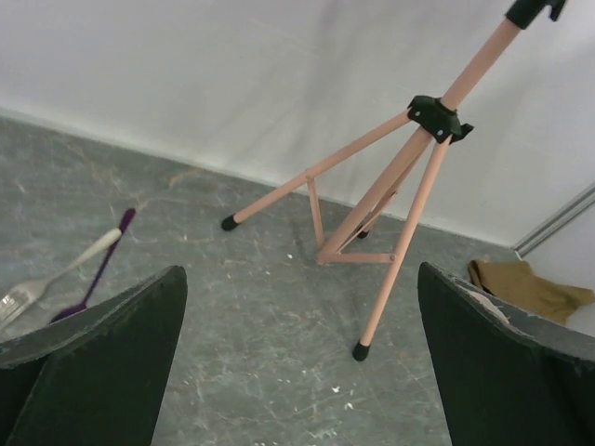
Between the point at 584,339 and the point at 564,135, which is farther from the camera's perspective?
the point at 564,135

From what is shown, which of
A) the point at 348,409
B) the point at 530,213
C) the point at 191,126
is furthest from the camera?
the point at 530,213

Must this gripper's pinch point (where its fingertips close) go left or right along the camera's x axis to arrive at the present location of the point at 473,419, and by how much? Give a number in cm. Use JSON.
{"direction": "right", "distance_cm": 4.3}

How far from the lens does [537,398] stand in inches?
2.81

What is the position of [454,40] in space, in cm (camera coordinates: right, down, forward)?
(23.3, -27.2, 59.1)

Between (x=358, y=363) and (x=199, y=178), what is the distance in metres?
0.364

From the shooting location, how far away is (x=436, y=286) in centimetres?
12.7

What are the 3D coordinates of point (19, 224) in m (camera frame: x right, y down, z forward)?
(-0.313, 0.002, 0.455)

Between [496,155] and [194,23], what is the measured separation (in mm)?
583

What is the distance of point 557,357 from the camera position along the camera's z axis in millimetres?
67

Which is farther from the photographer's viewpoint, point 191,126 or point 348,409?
point 191,126

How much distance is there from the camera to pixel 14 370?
0.063 m

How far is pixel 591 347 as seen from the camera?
0.240 feet

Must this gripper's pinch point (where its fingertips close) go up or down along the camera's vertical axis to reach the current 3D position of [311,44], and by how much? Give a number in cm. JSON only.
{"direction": "up", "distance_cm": 27.3}

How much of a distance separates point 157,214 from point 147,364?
0.468 m

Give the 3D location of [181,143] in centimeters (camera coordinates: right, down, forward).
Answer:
(-18.6, -12.8, 65.0)

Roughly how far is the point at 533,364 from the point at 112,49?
23.63 inches

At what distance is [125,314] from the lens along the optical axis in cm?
9.9

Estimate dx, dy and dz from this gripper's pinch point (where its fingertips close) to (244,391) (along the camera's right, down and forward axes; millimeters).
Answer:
(-59, 167, 293)

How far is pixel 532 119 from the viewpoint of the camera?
711 mm

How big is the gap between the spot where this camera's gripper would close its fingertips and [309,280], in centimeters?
45.3

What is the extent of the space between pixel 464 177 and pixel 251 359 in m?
0.559

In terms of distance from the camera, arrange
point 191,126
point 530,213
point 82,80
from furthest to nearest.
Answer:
point 530,213 > point 191,126 > point 82,80

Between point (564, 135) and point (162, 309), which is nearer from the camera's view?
point (162, 309)

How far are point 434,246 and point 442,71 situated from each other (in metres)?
0.347

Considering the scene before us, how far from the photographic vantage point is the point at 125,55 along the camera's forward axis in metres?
0.541

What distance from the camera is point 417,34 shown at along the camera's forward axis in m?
0.578
